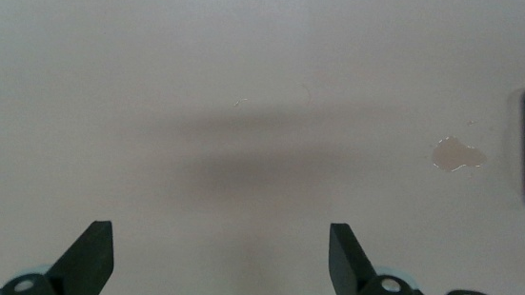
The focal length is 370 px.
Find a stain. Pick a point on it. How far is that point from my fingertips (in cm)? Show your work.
Where the fingertips would meet: pixel (222, 232), depth ≈ 16.4 cm
Stain: pixel (451, 155), depth ≈ 59.5 cm
Forward = object depth - fingertip depth = 59.5 - 16.4 = 43.1 cm
Right of the fingertips ≈ 34.3 cm
Down from the fingertips ≈ 4.0 cm
Distance = √(forward² + right² + down²) = √(43.1² + 34.3² + 4.0²) = 55.2 cm
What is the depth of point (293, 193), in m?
0.62
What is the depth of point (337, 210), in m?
0.62
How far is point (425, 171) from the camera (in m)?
0.60
